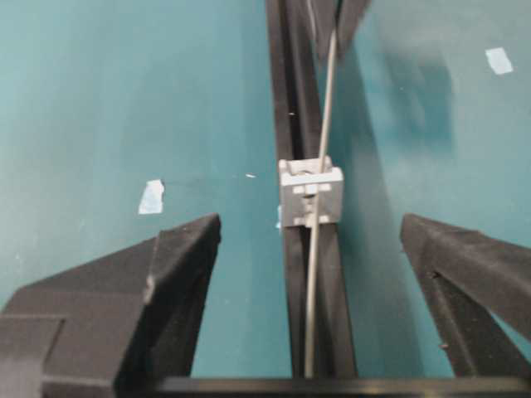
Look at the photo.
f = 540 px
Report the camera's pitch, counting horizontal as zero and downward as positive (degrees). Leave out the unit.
56
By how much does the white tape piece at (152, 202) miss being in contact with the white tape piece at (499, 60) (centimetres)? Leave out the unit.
18
